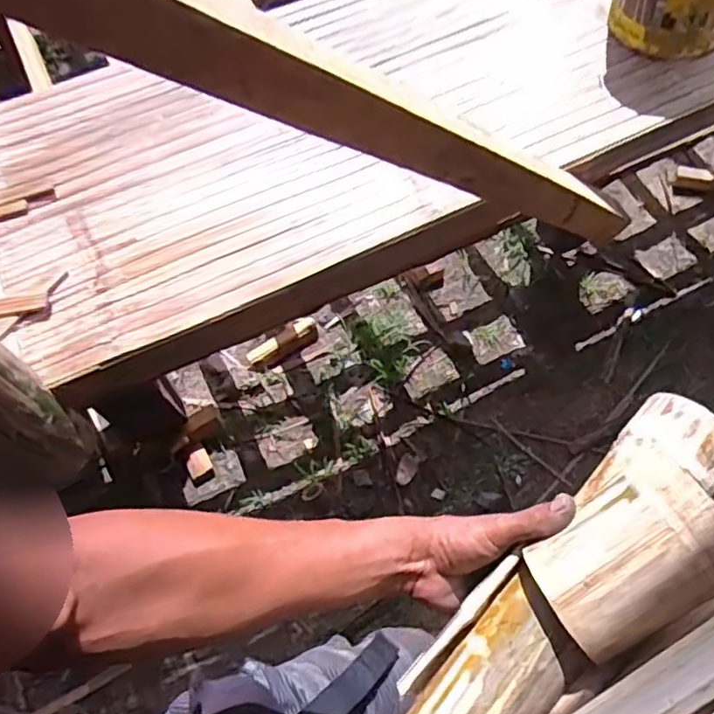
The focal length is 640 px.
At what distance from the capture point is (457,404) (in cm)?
160.8

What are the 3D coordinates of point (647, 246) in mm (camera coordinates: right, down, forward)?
(865, -328, 1844)

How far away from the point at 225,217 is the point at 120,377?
235 millimetres

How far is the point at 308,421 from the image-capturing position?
1.639 meters

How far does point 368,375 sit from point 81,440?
0.976 meters

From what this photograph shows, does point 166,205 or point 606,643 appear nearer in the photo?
point 606,643

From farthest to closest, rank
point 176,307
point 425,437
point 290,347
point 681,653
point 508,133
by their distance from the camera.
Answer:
point 290,347, point 425,437, point 508,133, point 176,307, point 681,653

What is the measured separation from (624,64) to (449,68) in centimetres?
24.9

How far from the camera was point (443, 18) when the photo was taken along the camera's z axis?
1009 mm

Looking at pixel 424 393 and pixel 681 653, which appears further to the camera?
pixel 424 393

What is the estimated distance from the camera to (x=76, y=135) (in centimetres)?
98.1

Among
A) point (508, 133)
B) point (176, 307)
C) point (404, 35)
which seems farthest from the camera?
point (404, 35)

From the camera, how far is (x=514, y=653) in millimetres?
399

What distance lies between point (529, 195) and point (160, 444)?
1.124m

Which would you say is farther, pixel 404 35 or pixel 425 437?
pixel 425 437

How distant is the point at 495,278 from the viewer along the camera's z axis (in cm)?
179.3

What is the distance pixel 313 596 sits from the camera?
1.392ft

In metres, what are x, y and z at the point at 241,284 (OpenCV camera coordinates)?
(-0.130, -0.083, 0.778)

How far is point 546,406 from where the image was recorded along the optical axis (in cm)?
155.1

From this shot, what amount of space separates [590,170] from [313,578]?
0.668m

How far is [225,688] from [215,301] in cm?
41.0

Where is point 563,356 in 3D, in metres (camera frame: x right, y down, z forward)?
(0.544, -0.001, 1.633)

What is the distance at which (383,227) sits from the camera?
797 mm
